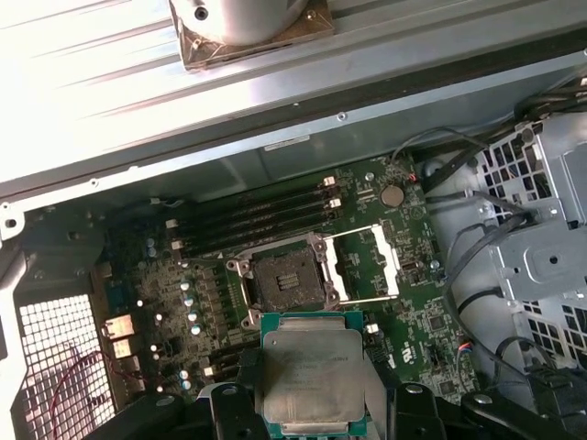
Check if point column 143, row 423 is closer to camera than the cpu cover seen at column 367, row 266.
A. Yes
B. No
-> A
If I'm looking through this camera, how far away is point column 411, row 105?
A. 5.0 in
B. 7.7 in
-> B
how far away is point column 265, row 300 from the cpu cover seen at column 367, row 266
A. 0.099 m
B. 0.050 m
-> A
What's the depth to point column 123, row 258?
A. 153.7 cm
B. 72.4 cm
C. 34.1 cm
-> C
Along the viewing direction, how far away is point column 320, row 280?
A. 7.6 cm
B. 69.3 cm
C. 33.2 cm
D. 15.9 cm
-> C
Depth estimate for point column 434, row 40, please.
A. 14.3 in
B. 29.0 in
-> A
